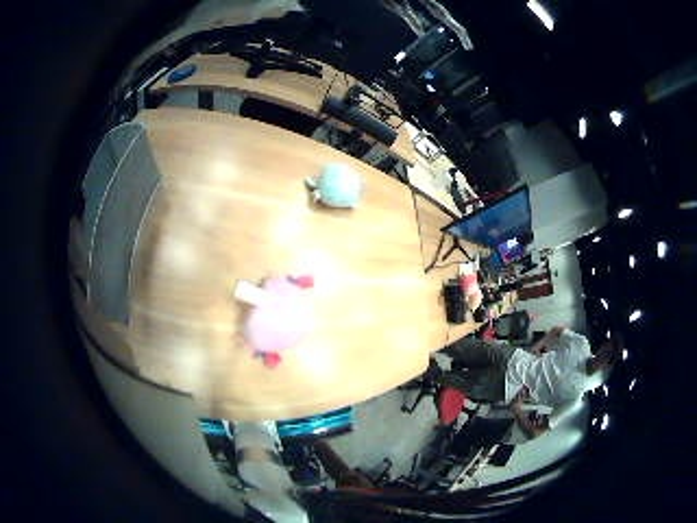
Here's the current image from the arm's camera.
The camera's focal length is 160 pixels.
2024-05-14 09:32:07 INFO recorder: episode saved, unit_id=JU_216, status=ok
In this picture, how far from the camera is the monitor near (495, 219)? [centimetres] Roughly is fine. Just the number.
57
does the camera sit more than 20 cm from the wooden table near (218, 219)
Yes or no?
Yes.
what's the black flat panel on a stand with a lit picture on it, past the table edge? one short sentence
It's a monitor on a stand.
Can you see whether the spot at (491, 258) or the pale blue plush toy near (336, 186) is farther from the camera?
spot at (491, 258)
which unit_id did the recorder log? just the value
JU_216
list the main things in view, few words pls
wooden table, two soft-looking toys, grey bin, monitor, person, desks
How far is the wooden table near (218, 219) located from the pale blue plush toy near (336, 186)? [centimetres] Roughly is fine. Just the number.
27
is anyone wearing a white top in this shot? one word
Yes
